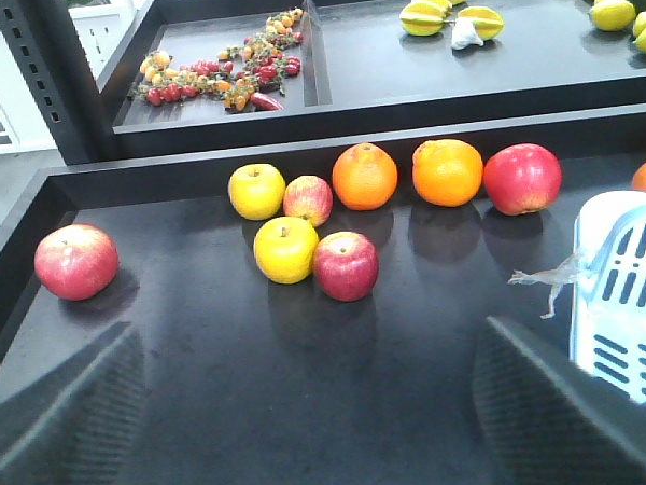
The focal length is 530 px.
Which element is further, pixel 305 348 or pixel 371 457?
pixel 305 348

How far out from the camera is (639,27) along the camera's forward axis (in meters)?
1.03

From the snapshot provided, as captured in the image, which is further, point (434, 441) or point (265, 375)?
point (265, 375)

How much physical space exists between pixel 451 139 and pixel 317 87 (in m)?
0.34

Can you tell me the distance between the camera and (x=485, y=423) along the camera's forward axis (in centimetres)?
10.7

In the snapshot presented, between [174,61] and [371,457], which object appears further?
[174,61]

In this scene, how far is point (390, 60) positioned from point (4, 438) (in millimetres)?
1129

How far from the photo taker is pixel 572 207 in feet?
2.37

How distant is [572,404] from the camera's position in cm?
8.4

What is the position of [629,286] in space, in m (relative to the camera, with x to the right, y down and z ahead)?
(0.310, 0.044, 0.553)

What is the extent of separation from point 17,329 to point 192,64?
0.75m

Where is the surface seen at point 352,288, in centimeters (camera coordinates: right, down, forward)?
(3.3, 5.1, 60.0)

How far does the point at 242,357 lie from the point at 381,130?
0.46 m

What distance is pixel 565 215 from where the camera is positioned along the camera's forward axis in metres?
0.71

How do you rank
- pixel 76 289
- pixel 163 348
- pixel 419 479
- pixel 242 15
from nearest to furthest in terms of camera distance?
1. pixel 419 479
2. pixel 163 348
3. pixel 76 289
4. pixel 242 15

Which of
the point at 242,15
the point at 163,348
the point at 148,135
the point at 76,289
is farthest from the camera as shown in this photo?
the point at 242,15

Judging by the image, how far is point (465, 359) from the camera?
51.1 cm

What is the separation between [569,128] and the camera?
0.77m

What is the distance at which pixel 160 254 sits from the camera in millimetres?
720

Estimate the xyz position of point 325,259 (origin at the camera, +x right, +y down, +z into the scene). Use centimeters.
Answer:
(0.3, 1.9, 60.1)

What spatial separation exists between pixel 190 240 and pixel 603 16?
3.094 ft

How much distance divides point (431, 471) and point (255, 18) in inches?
47.80

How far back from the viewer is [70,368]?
4.23 inches
